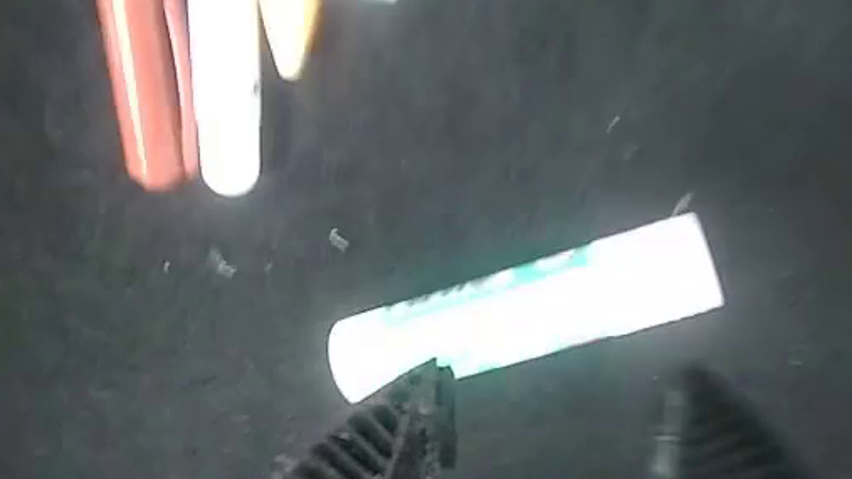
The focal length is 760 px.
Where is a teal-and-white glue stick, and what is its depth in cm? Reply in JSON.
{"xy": [641, 278], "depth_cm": 16.6}
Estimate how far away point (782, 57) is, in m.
0.144
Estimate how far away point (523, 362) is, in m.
0.179
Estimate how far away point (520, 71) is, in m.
0.148
